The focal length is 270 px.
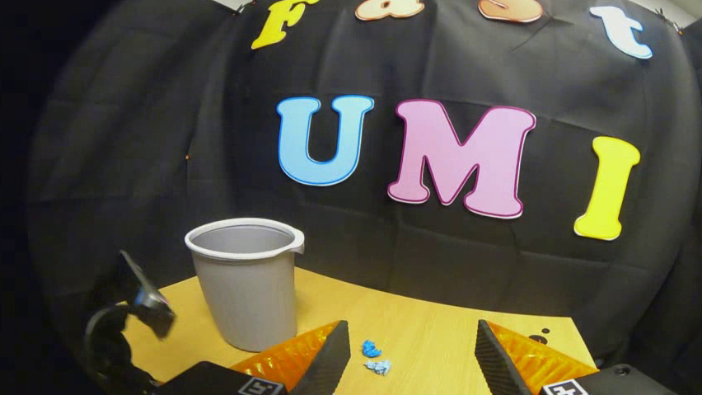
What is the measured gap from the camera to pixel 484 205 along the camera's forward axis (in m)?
0.535

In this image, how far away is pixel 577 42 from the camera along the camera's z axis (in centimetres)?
37.7

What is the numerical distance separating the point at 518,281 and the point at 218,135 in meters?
1.080

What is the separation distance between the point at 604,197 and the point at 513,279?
333 mm

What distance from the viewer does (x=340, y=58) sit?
26.33 inches

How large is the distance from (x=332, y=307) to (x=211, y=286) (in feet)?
1.151

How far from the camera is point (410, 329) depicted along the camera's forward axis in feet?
1.724

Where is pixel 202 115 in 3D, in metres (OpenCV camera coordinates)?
(-0.569, -0.341, 0.817)

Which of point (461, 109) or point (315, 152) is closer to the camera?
point (461, 109)

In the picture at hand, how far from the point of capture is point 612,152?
37.9 cm

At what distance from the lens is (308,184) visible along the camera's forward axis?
74.2cm

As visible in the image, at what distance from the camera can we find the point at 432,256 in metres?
0.615

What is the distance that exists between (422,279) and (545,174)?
43.2 cm

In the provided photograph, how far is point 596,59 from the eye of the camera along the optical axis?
14.19 inches

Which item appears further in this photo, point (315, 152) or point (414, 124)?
point (315, 152)

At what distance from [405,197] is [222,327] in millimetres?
519

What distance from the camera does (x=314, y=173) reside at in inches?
28.61

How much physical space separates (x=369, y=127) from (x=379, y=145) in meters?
0.061

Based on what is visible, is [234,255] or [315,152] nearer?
[234,255]

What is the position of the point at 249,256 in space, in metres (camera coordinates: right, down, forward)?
(-0.149, 0.091, 0.347)

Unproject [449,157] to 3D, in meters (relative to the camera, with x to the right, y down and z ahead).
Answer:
(0.218, -0.104, 0.558)
